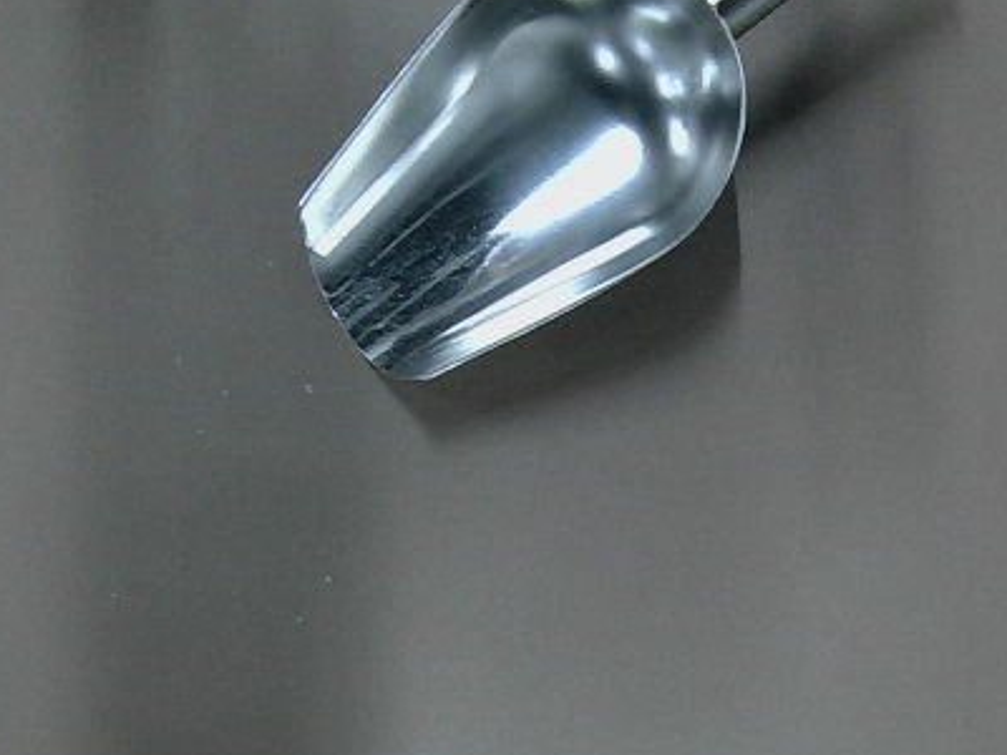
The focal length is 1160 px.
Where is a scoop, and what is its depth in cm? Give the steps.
Pixel: (524, 164)
Endpoints: (456, 9), (684, 237)
Size in pixels = sqrt((684 - 456)^2 + (237 - 9)^2) = 322 px
Actual size ≈ 9.4 cm
Depth = focal length * actual size / size in pixels = 1160 * 9.4 / 322 = 33.9 cm
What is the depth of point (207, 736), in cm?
37.8
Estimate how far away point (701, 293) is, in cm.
37.6
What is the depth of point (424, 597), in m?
0.377
